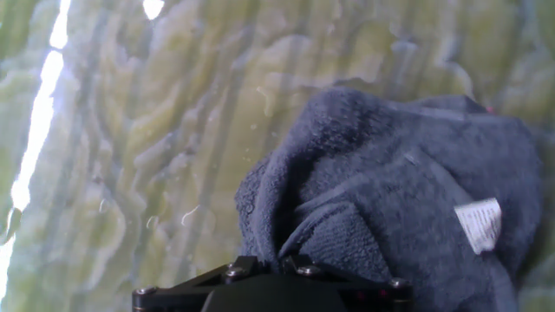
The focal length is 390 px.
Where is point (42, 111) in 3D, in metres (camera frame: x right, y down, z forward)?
(-0.199, -0.034, 0.329)

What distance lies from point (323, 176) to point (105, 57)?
211mm

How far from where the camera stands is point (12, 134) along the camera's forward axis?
33.3cm

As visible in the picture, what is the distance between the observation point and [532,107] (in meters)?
0.295

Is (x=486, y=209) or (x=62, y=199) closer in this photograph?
(x=486, y=209)

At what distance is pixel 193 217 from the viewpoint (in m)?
0.323

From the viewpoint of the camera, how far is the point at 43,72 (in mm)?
327

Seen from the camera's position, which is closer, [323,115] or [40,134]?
[323,115]

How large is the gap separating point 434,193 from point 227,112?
6.63 inches

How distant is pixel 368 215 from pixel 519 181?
92 millimetres

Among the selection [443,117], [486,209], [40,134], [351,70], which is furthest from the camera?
[40,134]

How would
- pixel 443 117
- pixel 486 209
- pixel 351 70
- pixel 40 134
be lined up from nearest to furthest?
pixel 486 209 < pixel 443 117 < pixel 351 70 < pixel 40 134

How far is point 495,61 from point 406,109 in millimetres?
105

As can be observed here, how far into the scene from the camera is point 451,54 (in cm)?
29.7

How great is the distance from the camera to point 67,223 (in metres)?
0.333

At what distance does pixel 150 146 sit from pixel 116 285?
0.399ft

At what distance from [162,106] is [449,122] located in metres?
0.215

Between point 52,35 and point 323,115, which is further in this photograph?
point 52,35

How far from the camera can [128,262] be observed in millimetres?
331

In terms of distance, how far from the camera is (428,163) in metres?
0.232

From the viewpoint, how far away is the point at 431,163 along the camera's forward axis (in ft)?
0.759

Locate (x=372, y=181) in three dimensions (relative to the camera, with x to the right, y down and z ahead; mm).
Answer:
(54, 17, 229)

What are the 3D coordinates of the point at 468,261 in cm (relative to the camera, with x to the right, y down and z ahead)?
(10.5, 6.1, 22.0)
